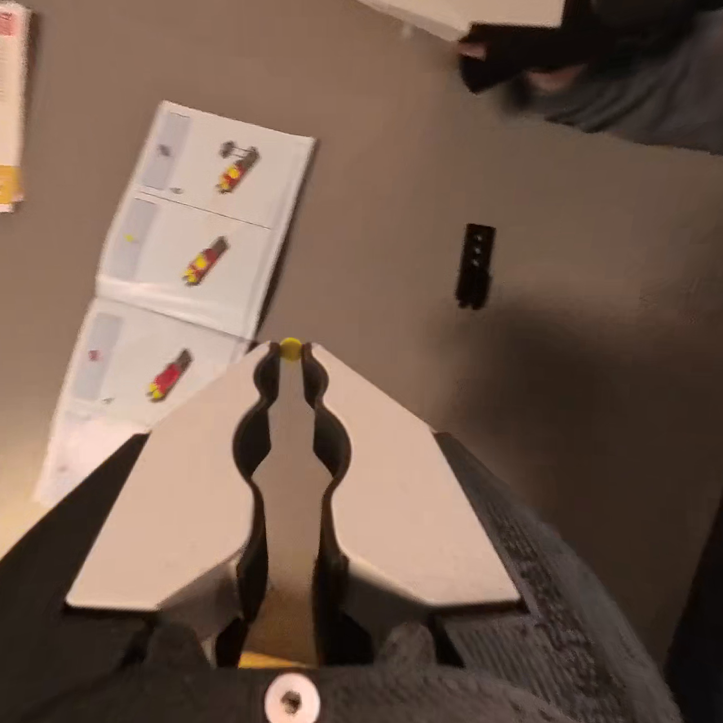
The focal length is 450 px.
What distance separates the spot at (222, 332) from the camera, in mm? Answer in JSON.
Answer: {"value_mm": 273}
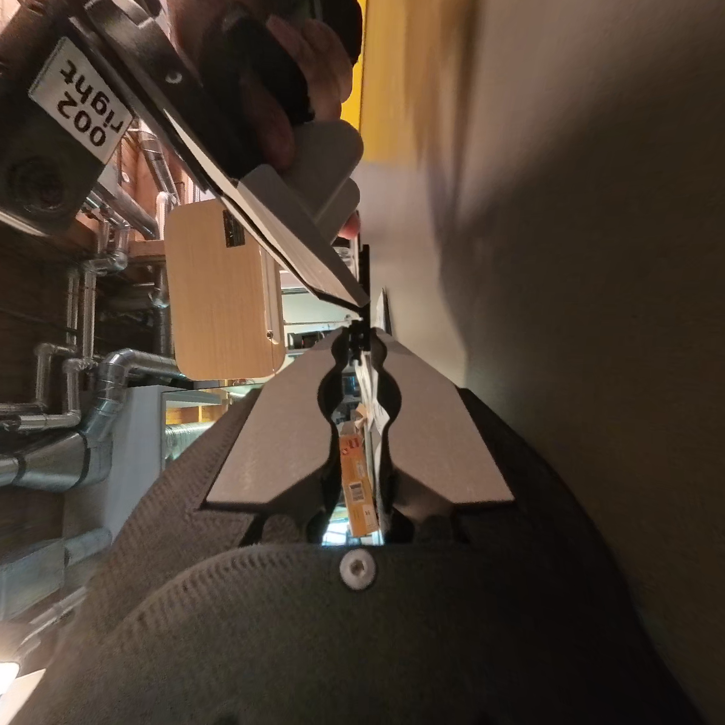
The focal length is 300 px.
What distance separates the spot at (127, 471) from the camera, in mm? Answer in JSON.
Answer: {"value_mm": 2644}
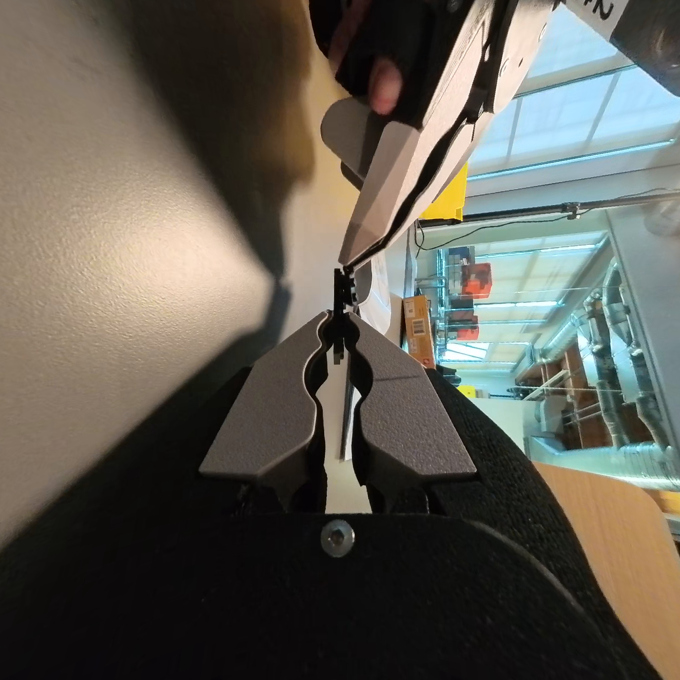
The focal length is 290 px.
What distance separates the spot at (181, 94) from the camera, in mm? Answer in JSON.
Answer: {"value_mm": 91}
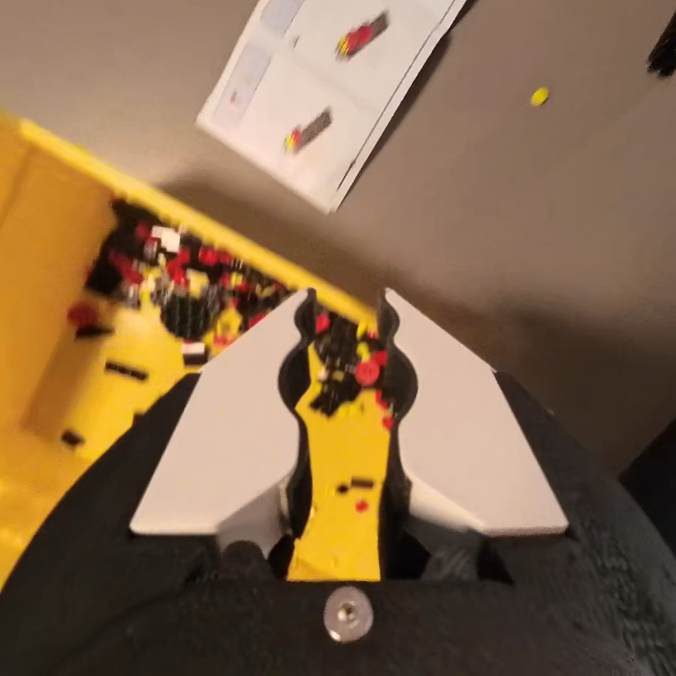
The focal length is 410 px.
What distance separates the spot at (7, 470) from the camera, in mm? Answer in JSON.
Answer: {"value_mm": 264}
